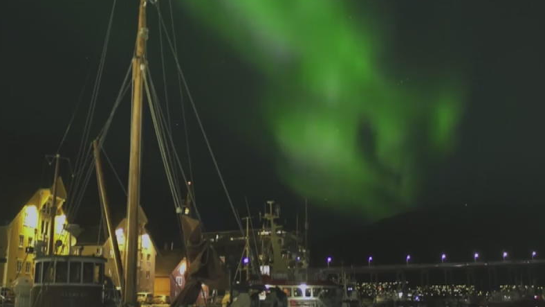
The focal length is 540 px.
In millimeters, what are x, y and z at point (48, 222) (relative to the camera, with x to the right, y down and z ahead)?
(-29047, 8972, 66800)

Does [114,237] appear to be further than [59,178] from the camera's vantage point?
No

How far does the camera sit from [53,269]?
18.3 m

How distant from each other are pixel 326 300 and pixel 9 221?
39685 millimetres

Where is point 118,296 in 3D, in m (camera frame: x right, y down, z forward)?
(-11.99, 11.16, 40.68)

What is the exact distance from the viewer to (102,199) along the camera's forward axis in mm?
24694

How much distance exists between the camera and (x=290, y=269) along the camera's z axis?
215 ft

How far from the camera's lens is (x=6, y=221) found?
61303mm

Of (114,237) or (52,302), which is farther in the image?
(114,237)

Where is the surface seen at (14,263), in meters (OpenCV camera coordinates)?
(-30.62, 13.07, 60.76)

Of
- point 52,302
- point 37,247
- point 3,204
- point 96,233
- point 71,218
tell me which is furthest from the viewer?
point 96,233

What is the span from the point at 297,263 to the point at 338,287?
21.2 m

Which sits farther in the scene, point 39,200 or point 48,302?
point 39,200

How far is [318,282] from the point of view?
143 feet

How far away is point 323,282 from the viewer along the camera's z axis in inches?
1727

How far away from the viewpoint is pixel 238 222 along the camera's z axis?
18.6 metres

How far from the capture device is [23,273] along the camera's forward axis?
58.0m

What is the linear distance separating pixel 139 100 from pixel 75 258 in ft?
21.8

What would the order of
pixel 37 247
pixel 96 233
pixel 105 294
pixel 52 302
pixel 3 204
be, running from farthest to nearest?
pixel 96 233 → pixel 3 204 → pixel 105 294 → pixel 37 247 → pixel 52 302

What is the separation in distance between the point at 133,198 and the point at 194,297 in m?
5.87

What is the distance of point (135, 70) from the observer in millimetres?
21623

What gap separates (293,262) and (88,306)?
58378 millimetres

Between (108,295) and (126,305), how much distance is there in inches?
1047
